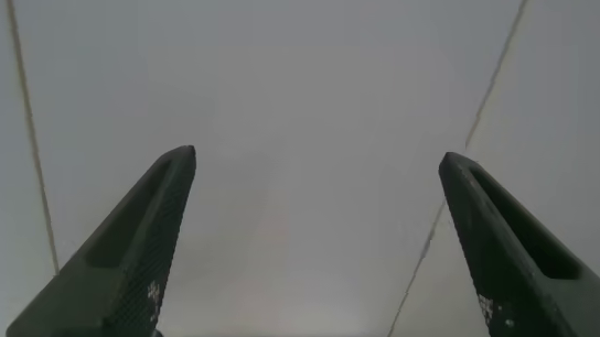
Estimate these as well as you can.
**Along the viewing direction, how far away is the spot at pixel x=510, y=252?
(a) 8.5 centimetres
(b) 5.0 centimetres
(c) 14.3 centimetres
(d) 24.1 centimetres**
(a) 8.5 centimetres

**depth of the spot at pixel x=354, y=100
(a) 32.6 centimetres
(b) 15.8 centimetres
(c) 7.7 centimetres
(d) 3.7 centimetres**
(a) 32.6 centimetres

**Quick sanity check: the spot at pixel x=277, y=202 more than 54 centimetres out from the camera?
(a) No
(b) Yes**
(a) No

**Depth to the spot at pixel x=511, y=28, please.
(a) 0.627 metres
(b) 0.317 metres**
(b) 0.317 metres

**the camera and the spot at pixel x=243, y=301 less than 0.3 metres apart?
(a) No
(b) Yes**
(a) No

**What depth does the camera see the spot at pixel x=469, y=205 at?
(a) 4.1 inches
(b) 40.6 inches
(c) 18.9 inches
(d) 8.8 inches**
(a) 4.1 inches

